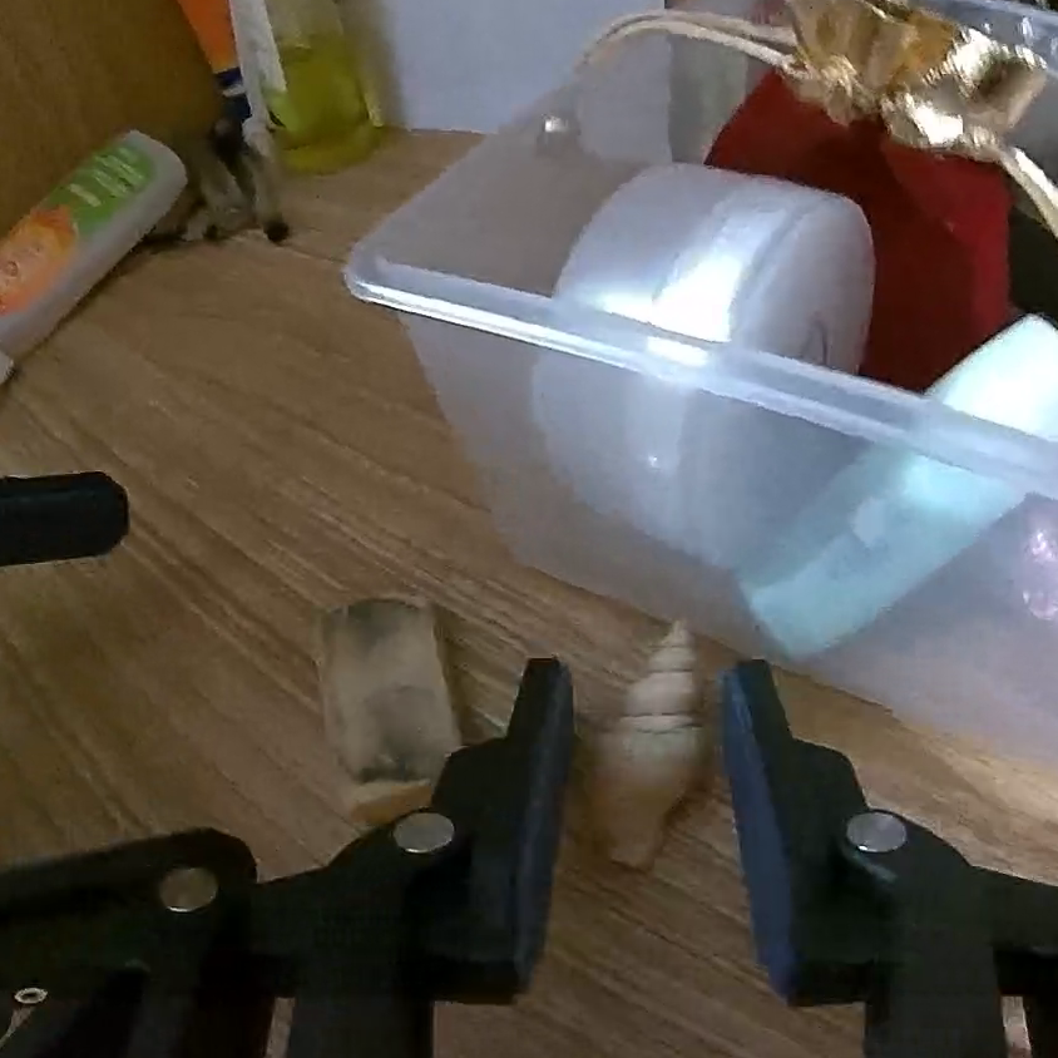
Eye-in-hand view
<question>Filling the blank in 'the worn wooden block near x=387, y=702 is to the ___ of the tape roll', which word makes it true, left or right?</question>
<answer>Left.</answer>
<question>If the arm adds an item to the right end of the row formed by the tape roll and the worn wooden block near x=387, y=702, which one does it go next to, the tape roll or the worn wooden block near x=387, y=702?</question>
<answer>The tape roll.</answer>
<question>If this photo were flipped upside down, would the tape roll appear below the worn wooden block near x=387, y=702?</question>
<answer>Yes.</answer>
